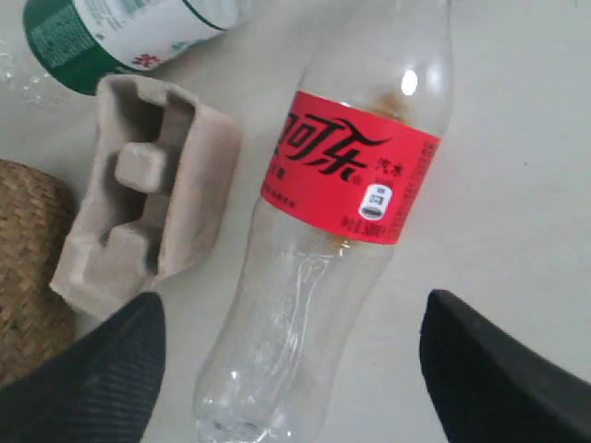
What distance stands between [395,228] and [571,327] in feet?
0.27

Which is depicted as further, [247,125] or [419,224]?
[247,125]

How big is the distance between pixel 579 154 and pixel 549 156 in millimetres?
10

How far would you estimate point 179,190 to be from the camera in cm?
21.3

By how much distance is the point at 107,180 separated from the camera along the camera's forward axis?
242mm

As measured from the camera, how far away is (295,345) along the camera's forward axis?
24.0cm

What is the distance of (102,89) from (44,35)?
0.04m

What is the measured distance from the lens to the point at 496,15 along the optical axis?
0.637ft

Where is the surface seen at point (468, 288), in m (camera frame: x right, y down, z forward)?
(0.077, 0.038, 0.202)

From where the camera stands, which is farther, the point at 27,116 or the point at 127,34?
the point at 27,116

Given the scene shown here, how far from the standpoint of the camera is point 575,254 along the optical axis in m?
0.18

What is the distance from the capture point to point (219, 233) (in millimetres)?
260

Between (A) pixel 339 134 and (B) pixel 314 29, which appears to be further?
(B) pixel 314 29

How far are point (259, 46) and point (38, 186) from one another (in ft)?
0.54

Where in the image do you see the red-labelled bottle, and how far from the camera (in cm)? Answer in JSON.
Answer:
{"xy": [322, 230], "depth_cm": 17.0}

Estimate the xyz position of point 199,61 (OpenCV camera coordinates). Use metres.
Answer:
(-0.054, -0.081, 0.262)

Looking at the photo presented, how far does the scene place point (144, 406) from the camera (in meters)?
0.10

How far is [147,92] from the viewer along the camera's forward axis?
0.22 meters
